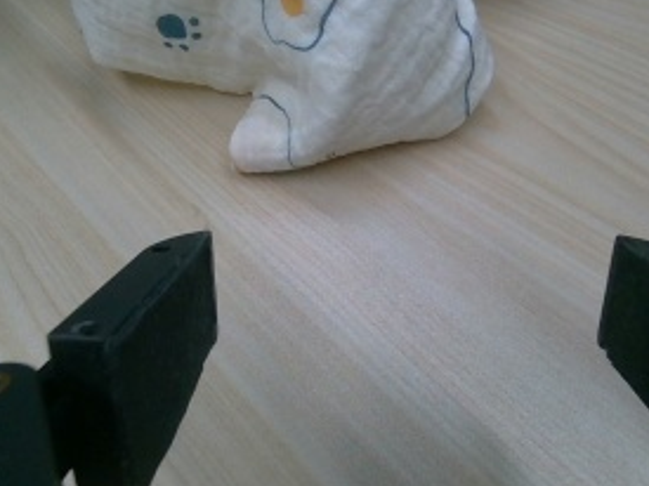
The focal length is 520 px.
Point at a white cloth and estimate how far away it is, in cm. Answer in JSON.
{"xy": [322, 24], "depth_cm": 15.8}
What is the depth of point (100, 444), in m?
0.07
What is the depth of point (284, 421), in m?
0.13
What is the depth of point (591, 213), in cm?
17.5
